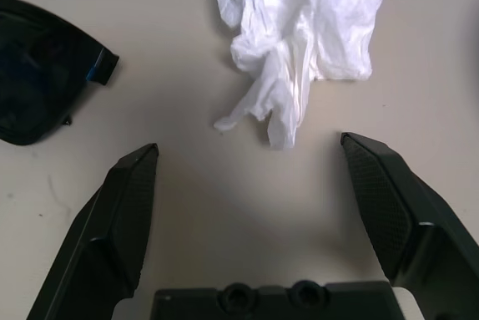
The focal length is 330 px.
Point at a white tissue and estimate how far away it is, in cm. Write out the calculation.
Position in the image: (305, 11)
Opposite edges: (233, 41), (368, 44)
Size in the image = √((368 − 233)² + (44 − 41)²) = 135 px
Actual size ≈ 5.1 cm
Distance from the camera = focal length × actual size / size in the image = 330 × 5.1 / 135 = 12.5 cm
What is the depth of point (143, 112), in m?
0.131
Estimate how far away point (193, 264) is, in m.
0.103
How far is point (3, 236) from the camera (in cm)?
11.0
